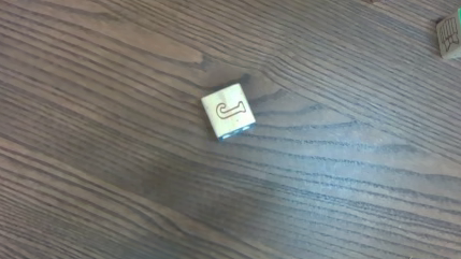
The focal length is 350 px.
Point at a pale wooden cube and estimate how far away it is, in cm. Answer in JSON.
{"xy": [226, 104], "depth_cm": 24.7}
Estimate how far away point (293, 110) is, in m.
0.279
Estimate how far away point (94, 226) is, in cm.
26.9
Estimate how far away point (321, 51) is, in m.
0.282
